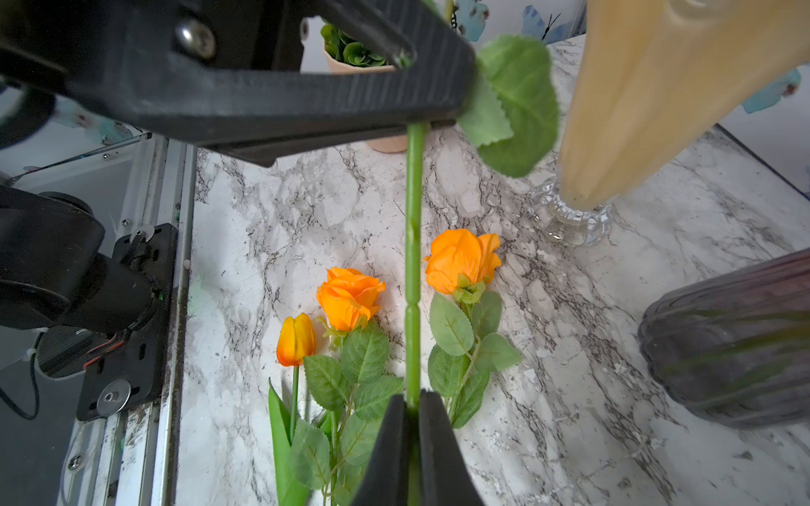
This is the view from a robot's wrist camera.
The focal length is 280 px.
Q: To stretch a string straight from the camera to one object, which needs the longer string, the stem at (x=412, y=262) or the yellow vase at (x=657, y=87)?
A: the yellow vase
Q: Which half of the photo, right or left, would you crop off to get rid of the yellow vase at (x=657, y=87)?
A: right
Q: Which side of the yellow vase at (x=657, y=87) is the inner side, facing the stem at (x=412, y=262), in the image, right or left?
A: left
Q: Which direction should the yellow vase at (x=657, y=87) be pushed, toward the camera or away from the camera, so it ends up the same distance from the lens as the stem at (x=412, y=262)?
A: toward the camera
